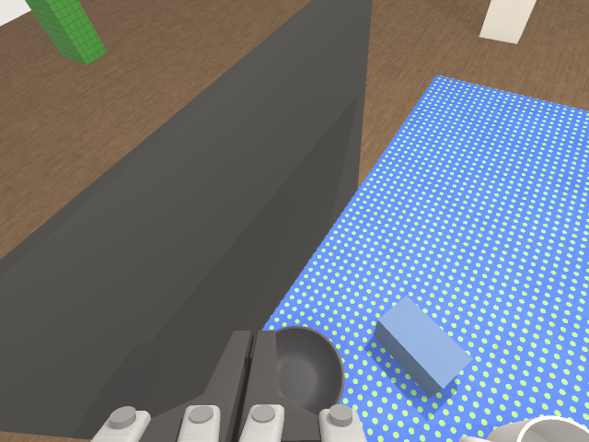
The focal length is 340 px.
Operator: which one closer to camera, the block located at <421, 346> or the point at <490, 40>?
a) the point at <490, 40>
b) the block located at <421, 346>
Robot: b
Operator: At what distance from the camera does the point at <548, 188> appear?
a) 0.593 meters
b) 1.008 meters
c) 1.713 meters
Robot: a
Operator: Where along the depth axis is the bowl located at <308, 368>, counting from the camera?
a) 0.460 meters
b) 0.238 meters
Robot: a
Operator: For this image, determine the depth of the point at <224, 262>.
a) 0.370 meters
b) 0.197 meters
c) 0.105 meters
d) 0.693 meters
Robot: d
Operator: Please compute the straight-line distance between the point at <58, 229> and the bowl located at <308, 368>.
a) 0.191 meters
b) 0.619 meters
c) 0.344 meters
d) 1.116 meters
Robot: c
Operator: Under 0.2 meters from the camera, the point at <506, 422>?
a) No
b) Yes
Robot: a
